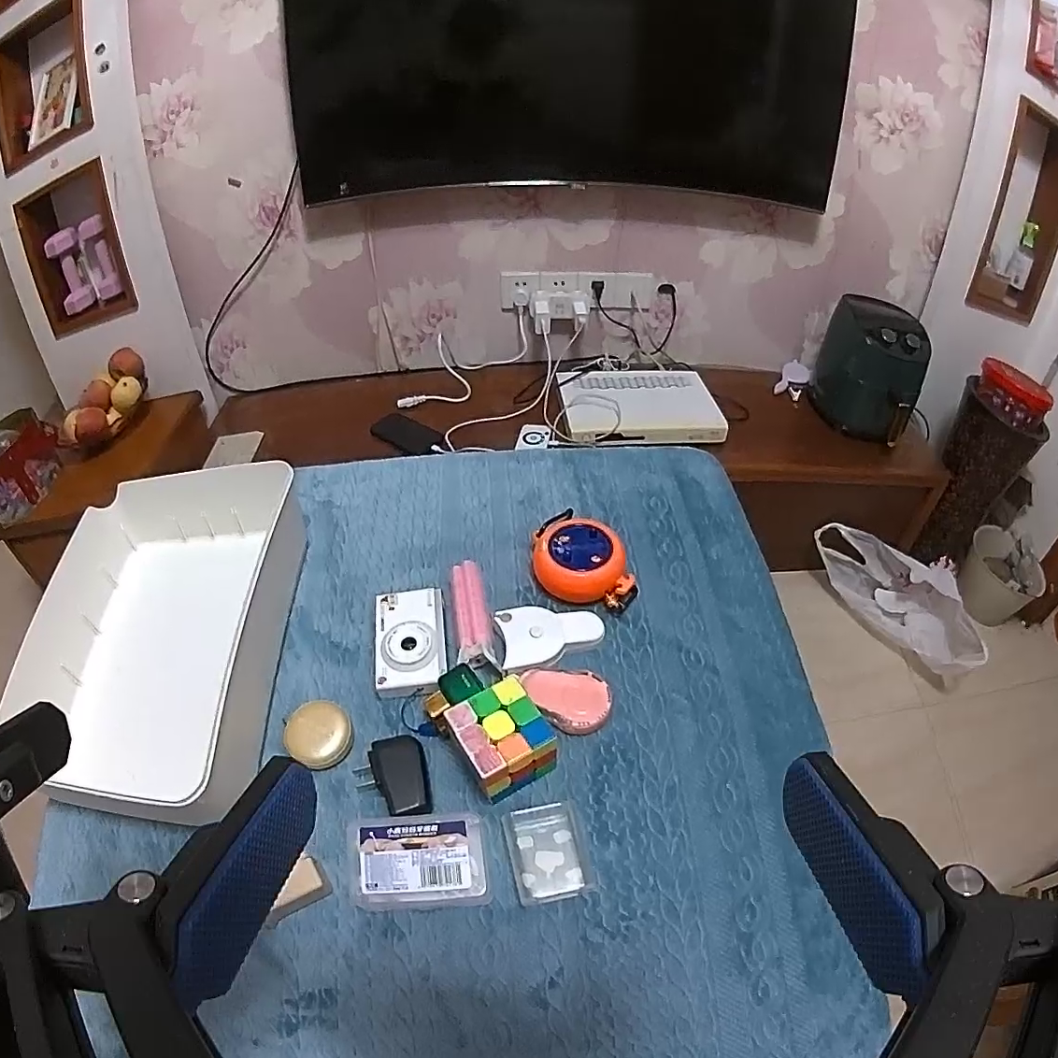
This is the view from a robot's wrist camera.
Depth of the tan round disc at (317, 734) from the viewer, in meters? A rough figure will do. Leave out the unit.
0.39

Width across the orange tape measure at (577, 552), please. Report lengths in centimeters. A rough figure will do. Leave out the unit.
9

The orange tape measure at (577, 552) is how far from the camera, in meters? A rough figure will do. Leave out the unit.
0.47

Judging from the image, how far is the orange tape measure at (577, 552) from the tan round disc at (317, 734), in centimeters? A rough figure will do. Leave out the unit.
25

